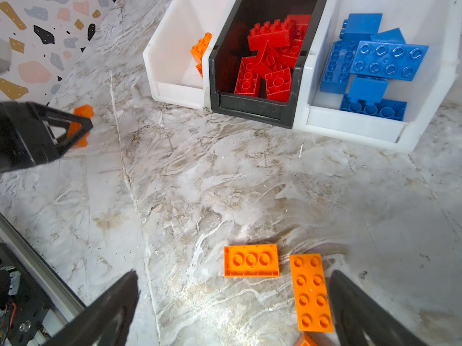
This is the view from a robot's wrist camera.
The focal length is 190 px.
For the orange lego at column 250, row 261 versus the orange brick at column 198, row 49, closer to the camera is the orange lego.
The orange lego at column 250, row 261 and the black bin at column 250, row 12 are 33 cm apart.
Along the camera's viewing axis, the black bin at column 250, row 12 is 29 cm out.
